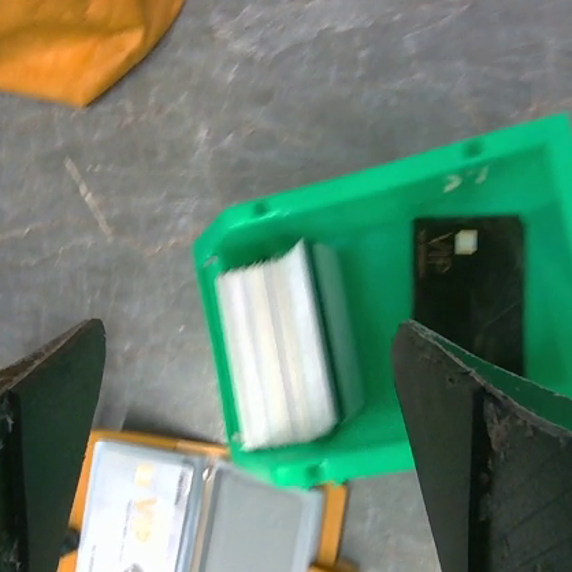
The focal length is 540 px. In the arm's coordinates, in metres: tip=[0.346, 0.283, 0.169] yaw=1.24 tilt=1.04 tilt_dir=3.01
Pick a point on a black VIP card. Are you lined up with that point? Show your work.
Black VIP card: pixel (467, 256)
Going straight down, the gripper lands at: (320, 332)
Gap right in the picture ≈ 0.068 m
Gap up in the picture ≈ 0.037 m
Picture right, in the arm's axes = (cos(yaw), sin(yaw)) = (cos(1.24), sin(1.24)) = (0.325, 0.946)
Picture up, in the arm's axes = (-sin(yaw), cos(yaw)) = (-0.946, 0.325)
Move = gap right × picture right + gap up × picture up = 0.068 × (0.325, 0.946) + 0.037 × (-0.946, 0.325) = (-0.013, 0.076) m
Goal = tip + move = (0.346, 0.283) + (-0.013, 0.076) = (0.333, 0.359) m
Distance to move = √((-0.013)² + 0.076²) = 0.077 m
Lined up (within 0.02 m)? 0.077 ≥ 0.02, so no
